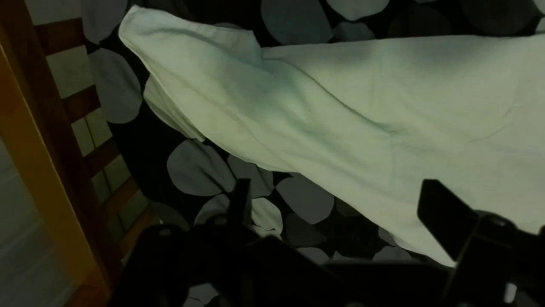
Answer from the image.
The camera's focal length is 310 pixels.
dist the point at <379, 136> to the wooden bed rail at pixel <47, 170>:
45.2 cm
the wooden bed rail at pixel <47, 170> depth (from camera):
42.7 cm
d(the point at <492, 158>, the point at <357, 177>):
18.3 cm
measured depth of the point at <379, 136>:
41.5 cm
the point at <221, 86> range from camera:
39.5 cm
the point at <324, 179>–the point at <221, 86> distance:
18.9 cm
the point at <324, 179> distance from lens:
44.1 cm
